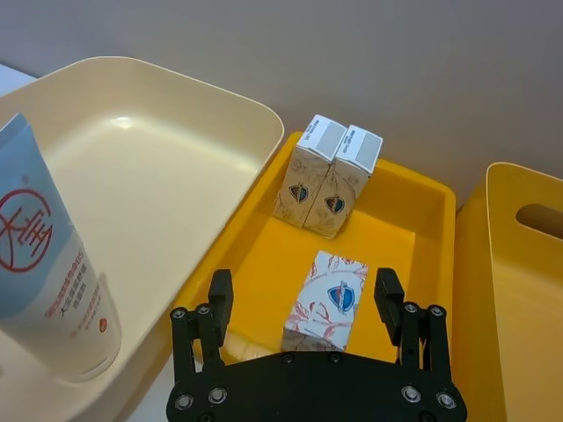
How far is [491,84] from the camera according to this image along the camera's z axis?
28.9 cm

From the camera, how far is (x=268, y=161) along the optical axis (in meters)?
0.319

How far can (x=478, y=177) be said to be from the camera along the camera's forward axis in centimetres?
34.7

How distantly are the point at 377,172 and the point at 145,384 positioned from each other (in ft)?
0.924

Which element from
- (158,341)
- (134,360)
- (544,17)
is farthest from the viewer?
(544,17)

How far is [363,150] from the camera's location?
0.308 metres

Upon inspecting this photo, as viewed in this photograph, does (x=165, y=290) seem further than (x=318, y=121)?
No

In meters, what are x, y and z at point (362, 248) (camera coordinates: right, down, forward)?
(0.085, 0.040, 0.367)

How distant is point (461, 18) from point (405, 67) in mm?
54

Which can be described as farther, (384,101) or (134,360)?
(384,101)

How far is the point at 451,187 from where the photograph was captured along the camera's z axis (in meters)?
0.364

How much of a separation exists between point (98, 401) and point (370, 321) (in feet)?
0.726

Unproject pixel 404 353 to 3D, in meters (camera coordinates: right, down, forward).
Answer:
(0.046, 0.054, 0.131)

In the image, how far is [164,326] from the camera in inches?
8.71

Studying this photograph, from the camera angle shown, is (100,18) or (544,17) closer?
(544,17)

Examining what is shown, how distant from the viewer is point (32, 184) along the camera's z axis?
158 mm

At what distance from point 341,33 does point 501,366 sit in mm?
277

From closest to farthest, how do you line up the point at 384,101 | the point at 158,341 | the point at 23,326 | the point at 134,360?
the point at 23,326 < the point at 134,360 < the point at 158,341 < the point at 384,101

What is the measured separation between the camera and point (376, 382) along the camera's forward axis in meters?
0.113

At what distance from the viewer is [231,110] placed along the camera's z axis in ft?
1.296

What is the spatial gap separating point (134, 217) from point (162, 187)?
49 mm

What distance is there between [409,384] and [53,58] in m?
0.541

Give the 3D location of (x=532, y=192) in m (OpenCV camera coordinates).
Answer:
(0.238, -0.018, 0.326)
